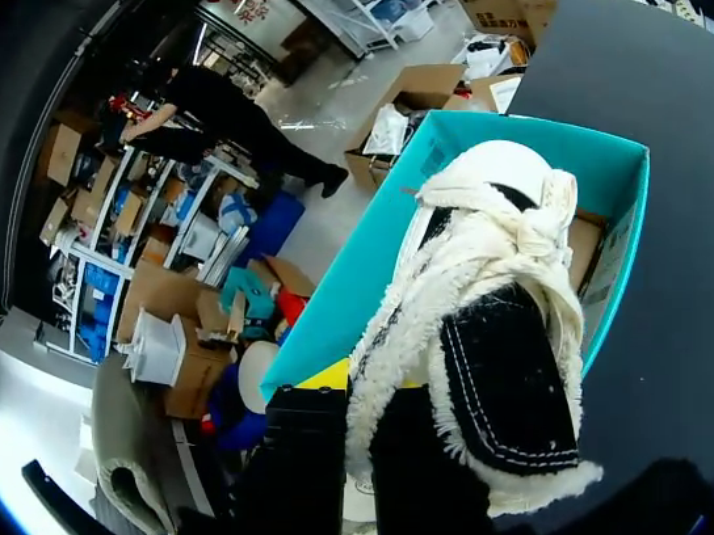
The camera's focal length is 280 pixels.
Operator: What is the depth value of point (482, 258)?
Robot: around 0.075m
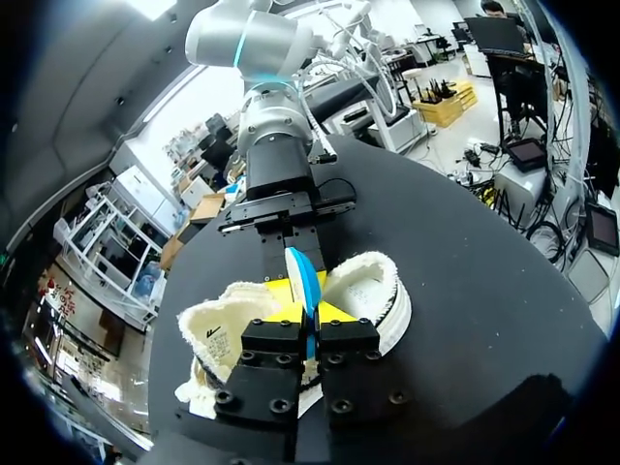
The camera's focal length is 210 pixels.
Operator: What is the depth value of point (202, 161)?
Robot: around 3.838m
